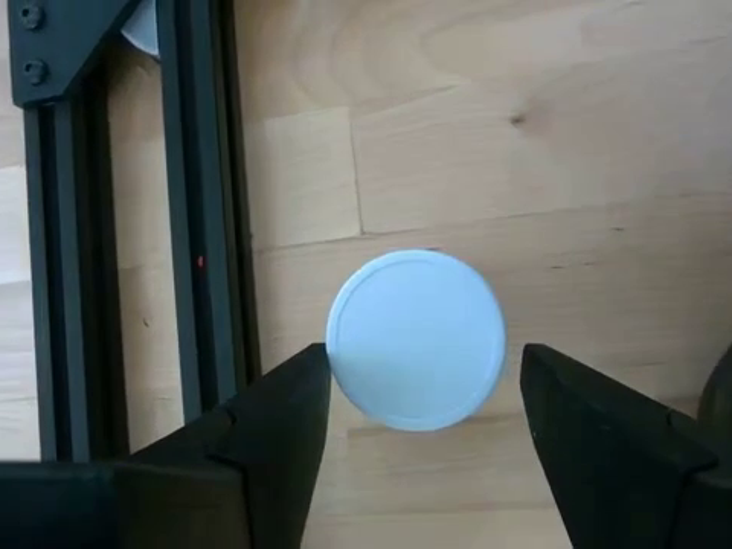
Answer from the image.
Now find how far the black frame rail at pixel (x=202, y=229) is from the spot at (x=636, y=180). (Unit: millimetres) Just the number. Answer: 136
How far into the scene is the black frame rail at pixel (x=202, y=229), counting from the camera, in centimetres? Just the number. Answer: 15.8
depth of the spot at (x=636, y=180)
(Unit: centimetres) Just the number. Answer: 15.0
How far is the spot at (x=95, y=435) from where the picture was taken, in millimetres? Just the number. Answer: 162
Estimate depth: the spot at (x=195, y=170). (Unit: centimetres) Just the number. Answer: 15.9
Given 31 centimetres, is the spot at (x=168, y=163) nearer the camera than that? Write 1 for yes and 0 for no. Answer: 1
